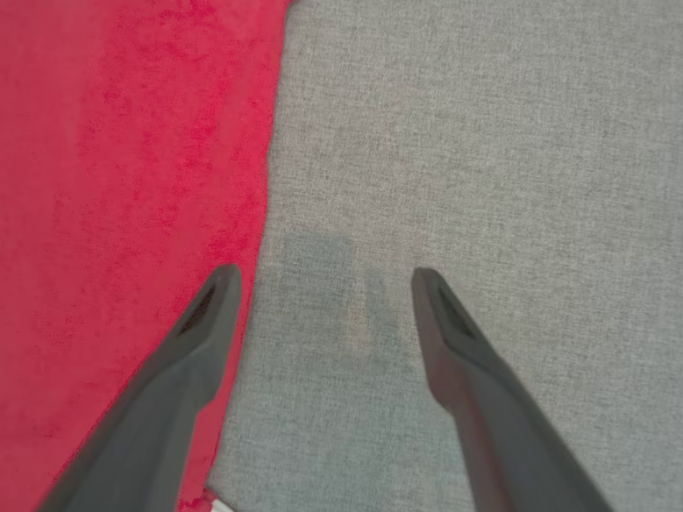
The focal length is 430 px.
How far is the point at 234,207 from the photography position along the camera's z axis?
7.62 inches

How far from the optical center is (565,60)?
215 millimetres

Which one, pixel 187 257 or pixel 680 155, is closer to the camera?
pixel 187 257

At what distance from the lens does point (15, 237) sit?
0.191 meters

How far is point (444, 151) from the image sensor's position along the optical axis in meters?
0.205

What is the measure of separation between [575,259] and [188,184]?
185 mm

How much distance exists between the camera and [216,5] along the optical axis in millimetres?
201

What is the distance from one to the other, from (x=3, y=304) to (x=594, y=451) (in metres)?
0.285

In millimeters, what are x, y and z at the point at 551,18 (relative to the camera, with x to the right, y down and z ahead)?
(107, -121, 217)

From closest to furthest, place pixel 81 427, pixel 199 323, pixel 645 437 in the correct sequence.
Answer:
pixel 199 323, pixel 81 427, pixel 645 437

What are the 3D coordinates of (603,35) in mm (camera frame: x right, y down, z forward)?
(133, -112, 219)

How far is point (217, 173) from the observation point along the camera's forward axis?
19.5 centimetres

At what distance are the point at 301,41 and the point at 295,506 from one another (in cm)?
21.9

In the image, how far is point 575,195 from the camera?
0.209 metres

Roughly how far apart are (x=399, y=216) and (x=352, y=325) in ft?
0.179

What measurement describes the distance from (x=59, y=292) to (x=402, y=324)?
161mm

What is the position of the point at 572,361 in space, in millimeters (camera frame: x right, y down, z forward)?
(107, 49, 207)

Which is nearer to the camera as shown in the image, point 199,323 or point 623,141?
point 199,323

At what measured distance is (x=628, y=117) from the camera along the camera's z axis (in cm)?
21.4

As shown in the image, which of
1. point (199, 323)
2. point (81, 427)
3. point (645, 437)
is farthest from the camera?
point (645, 437)

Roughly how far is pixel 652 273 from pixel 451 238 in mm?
99

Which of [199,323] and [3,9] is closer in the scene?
[199,323]

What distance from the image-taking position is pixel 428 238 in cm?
20.2
